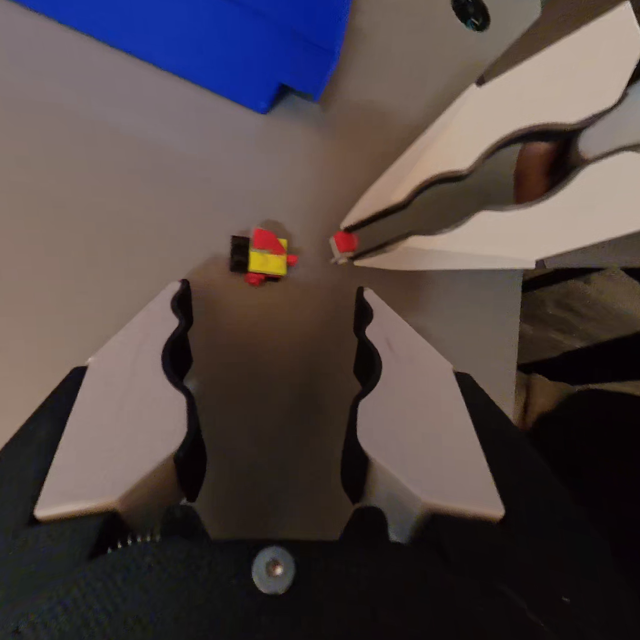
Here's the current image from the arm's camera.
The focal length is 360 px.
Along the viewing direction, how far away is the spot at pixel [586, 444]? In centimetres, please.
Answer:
28.4 centimetres
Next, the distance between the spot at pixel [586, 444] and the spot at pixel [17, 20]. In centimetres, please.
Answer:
41.0 centimetres
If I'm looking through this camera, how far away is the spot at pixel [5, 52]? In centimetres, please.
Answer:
13.8 centimetres
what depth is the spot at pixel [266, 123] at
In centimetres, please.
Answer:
18.4 centimetres
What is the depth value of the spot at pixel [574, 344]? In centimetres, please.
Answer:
133.4 centimetres
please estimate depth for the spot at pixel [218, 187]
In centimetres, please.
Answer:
16.6 centimetres
